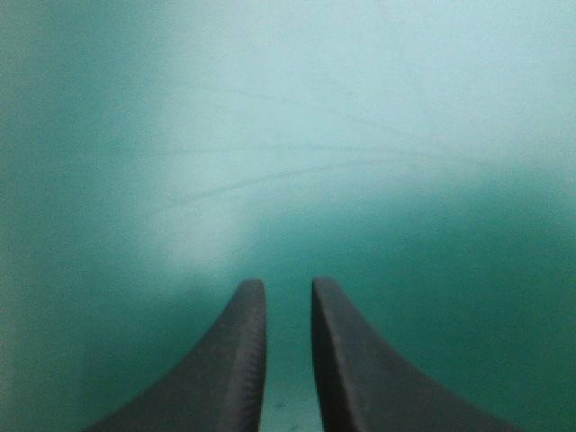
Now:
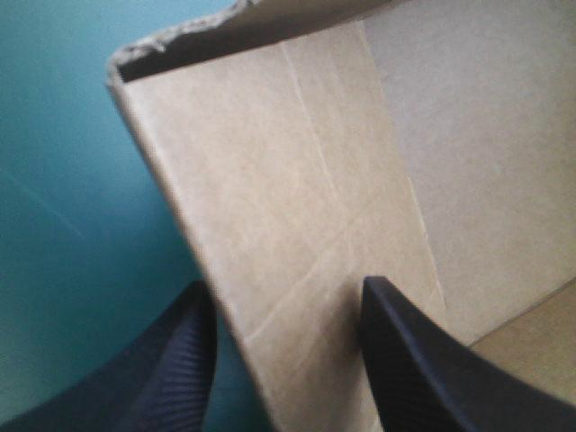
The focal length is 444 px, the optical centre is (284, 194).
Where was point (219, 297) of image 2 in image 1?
moved
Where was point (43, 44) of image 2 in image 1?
out of view
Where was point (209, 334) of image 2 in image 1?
on the gripper
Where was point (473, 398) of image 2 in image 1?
on the gripper
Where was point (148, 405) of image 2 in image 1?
on the gripper
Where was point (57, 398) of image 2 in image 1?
on the gripper
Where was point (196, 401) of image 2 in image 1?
on the gripper
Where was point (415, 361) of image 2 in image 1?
on the gripper
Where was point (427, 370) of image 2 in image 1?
on the gripper
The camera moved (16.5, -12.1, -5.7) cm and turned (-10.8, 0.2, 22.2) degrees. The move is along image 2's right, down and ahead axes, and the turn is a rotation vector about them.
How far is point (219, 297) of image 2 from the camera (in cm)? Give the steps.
Same point in image 1: it moved, so can't triangulate
Depth by eye ≈ 8.7 cm
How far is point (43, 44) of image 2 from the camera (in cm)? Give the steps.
Same point in image 1: out of view, so can't triangulate
Depth by eye ≈ 26.8 cm
